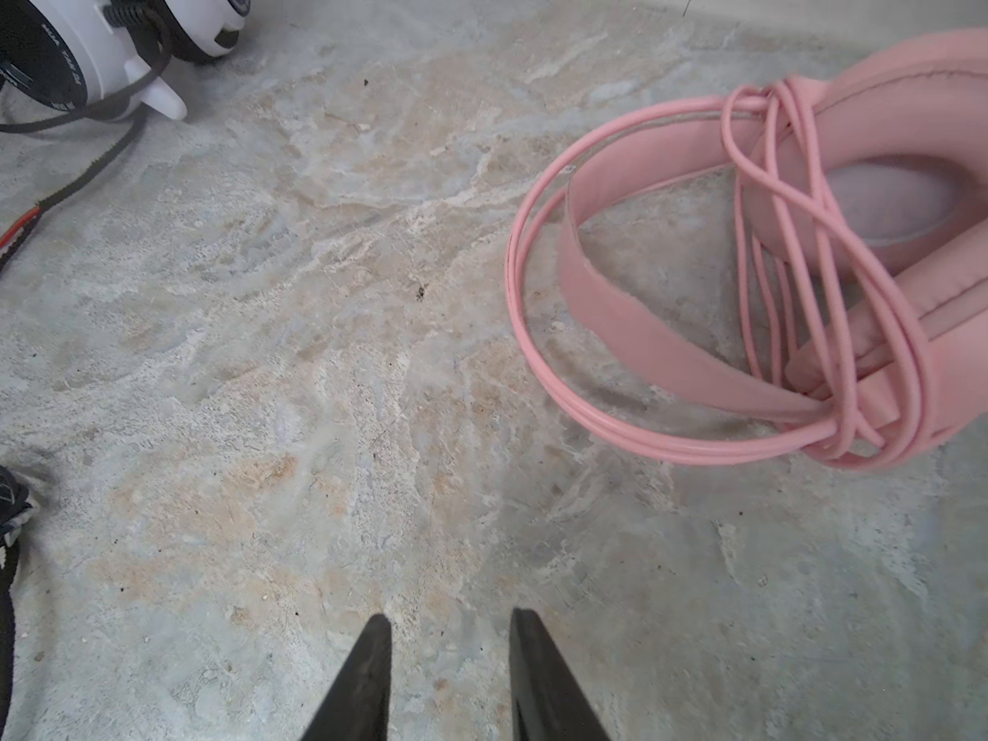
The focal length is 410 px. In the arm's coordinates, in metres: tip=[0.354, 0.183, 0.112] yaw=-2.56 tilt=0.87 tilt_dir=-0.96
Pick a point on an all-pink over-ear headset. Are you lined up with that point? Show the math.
All-pink over-ear headset: pixel (927, 96)
Going straight down, the gripper lands at: (454, 613)
Offset right in the picture ~ 0.180 m
Offset up in the picture ~ 0.168 m
Picture right, in the arm's axes = (cos(yaw), sin(yaw)) = (cos(-2.56), sin(-2.56)) = (-0.836, -0.549)
Picture up, in the arm's axes = (-sin(yaw), cos(yaw)) = (0.549, -0.836)
Move = offset right * picture right + offset up * picture up = 0.180 * (-0.836, -0.549) + 0.168 * (0.549, -0.836) = (-0.058, -0.239) m
Goal = tip + move = (0.354, 0.183) + (-0.058, -0.239) = (0.296, -0.056) m
Distance to move = sqrt((-0.058)**2 + (-0.239)**2) = 0.246 m
Lined up (within 0.02 m)? 0.246 >= 0.02, so no
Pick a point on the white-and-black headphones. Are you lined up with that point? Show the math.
White-and-black headphones: pixel (83, 55)
Going straight down, the gripper lands at: (454, 613)
Offset right in the picture ~ -0.203 m
Offset up in the picture ~ 0.268 m
Picture right, in the arm's axes = (cos(yaw), sin(yaw)) = (cos(-2.56), sin(-2.56)) = (-0.836, -0.549)
Picture up, in the arm's axes = (-sin(yaw), cos(yaw)) = (0.549, -0.836)
Move = offset right * picture right + offset up * picture up = -0.203 * (-0.836, -0.549) + 0.268 * (0.549, -0.836) = (0.317, -0.113) m
Goal = tip + move = (0.354, 0.183) + (0.317, -0.113) = (0.671, 0.070) m
Distance to move = sqrt(0.317**2 + (-0.113)**2) = 0.337 m
Lined up (within 0.02 m)? 0.337 >= 0.02, so no
